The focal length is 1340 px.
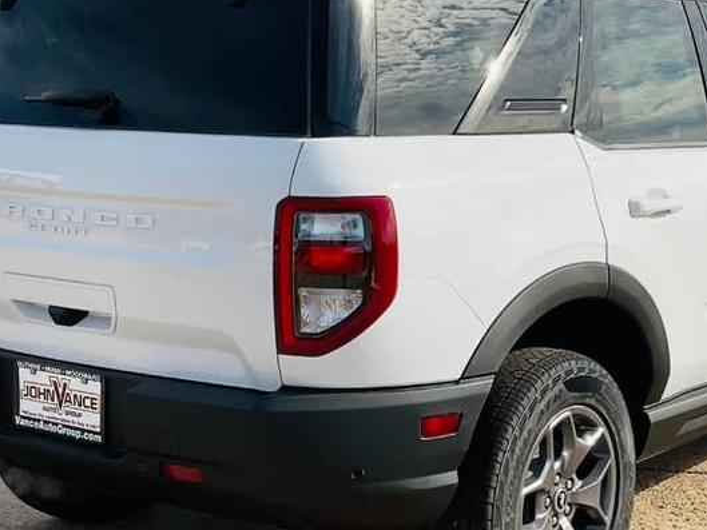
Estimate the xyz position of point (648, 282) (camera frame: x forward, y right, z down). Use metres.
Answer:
(3.85, 0.86, 0.05)

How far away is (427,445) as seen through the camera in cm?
321

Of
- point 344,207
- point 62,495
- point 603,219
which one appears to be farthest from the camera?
point 62,495

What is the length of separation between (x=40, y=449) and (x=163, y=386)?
47 cm

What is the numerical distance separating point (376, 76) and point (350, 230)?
16.3 inches

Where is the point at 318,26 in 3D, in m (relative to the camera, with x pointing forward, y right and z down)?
(3.19, -0.08, -0.57)

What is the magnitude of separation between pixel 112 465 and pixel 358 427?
0.69 m

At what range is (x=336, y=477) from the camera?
312 centimetres

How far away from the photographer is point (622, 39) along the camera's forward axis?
4.02m

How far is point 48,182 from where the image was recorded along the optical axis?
3.50m

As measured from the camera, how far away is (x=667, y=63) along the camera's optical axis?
13.8 ft

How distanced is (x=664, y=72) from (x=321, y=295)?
1.68 metres

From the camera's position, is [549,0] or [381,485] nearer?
[381,485]

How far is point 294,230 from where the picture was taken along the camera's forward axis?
10.1ft

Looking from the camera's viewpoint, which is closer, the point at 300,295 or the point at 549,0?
the point at 300,295

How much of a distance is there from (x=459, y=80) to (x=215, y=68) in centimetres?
62

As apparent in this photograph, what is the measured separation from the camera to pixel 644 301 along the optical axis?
3826mm

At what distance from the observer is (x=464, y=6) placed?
11.5ft

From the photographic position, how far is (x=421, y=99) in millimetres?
3322

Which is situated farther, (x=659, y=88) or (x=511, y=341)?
(x=659, y=88)

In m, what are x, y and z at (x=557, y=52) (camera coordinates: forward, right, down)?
(3.74, 0.57, -0.60)

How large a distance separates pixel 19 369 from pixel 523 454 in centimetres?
135

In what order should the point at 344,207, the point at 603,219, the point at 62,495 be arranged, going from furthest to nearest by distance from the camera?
the point at 62,495 → the point at 603,219 → the point at 344,207
